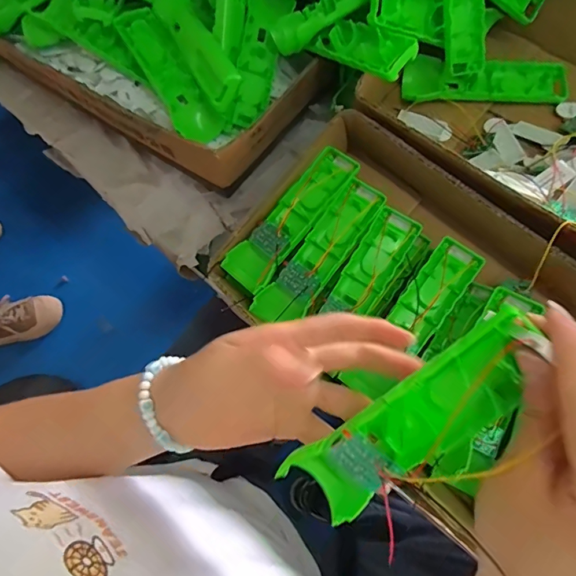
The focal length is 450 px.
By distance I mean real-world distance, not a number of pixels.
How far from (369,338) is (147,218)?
36.1cm

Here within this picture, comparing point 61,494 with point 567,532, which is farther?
point 61,494

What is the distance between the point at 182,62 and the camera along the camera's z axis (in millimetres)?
459

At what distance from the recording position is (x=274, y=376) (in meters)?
0.231

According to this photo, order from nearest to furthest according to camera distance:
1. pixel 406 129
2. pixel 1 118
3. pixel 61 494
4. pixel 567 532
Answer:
pixel 567 532 → pixel 61 494 → pixel 406 129 → pixel 1 118

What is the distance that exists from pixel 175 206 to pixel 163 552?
36.3 cm

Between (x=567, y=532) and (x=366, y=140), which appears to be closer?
(x=567, y=532)

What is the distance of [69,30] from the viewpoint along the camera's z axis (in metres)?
0.491

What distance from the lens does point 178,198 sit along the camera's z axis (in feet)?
1.726

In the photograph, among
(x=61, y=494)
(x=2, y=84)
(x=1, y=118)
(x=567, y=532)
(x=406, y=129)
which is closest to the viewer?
(x=567, y=532)

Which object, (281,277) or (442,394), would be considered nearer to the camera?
(442,394)

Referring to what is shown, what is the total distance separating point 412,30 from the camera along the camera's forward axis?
43.6 cm

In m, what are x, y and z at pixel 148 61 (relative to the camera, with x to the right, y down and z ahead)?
(-0.146, -0.237, 0.473)

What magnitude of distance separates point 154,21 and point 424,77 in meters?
0.297

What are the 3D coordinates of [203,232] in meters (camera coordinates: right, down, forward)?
(-0.094, -0.062, 0.505)

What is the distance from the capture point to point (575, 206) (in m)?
0.387

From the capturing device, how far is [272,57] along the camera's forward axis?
0.480 m

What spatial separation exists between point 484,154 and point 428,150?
92mm

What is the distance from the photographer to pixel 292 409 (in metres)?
0.285

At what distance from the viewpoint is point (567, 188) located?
1.292 ft

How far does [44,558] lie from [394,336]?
206 mm

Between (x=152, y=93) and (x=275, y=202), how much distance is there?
7.55 inches

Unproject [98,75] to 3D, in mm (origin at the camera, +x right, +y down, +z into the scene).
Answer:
(-212, -238, 506)
